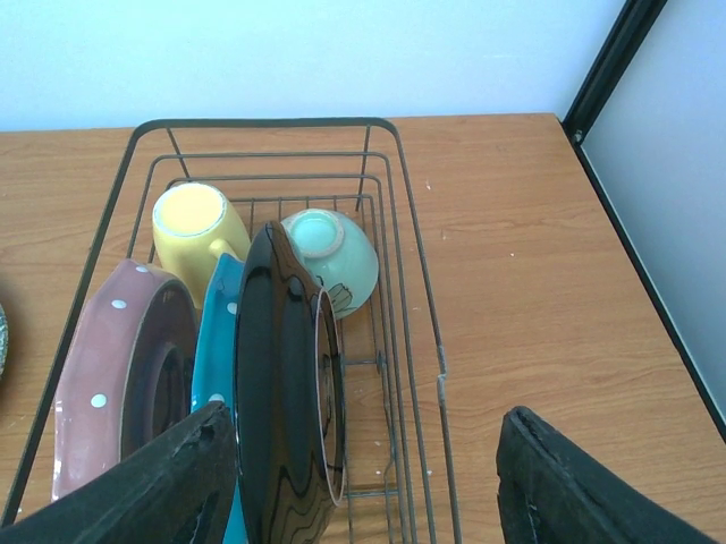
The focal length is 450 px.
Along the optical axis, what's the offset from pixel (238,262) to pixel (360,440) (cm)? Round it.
12 cm
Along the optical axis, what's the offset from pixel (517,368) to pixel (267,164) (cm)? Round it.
13 cm
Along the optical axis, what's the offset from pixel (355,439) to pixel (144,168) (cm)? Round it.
16 cm
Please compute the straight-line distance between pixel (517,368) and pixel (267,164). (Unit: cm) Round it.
37 cm
